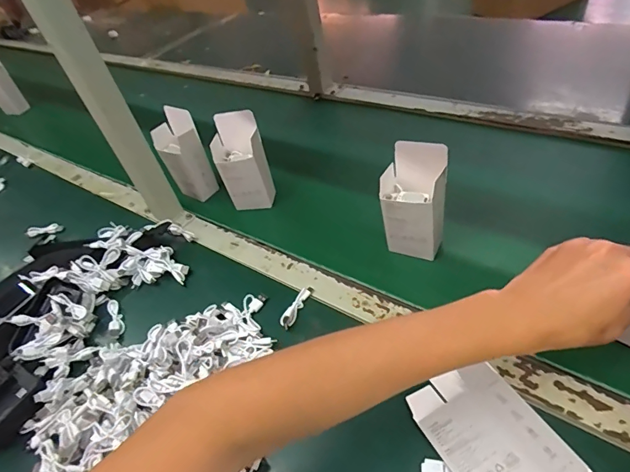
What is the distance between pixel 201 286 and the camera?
58.5 centimetres

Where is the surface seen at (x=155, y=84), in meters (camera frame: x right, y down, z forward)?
(-0.394, -0.377, 1.058)

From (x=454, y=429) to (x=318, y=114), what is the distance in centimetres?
66.4

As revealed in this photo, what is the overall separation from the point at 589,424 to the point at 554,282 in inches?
6.11

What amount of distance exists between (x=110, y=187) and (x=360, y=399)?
0.698 m

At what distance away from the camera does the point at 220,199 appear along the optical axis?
741 mm

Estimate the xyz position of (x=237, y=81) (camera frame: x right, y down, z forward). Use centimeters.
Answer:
(-18.5, -37.0, 102.2)

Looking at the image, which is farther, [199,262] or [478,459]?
[199,262]

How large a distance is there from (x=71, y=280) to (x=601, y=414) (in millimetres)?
640

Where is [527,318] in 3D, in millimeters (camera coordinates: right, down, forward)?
(163, 64, 332)

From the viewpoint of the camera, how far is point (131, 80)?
1028 mm

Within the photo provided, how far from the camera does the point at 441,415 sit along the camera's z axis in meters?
0.414

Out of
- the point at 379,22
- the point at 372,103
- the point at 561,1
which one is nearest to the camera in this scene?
the point at 372,103

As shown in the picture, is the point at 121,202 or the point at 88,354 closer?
the point at 88,354

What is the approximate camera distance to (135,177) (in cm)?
68.4

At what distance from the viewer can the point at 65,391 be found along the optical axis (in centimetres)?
47.8

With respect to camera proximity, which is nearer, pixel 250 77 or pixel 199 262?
pixel 199 262

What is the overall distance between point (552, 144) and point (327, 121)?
406 millimetres

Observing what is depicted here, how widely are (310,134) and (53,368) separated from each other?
1.870 feet

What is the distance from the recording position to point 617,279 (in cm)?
32.5

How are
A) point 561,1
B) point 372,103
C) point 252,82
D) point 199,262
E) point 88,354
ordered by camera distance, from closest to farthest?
1. point 88,354
2. point 199,262
3. point 372,103
4. point 252,82
5. point 561,1

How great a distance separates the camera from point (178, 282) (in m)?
0.599

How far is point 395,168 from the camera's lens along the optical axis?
0.519 metres
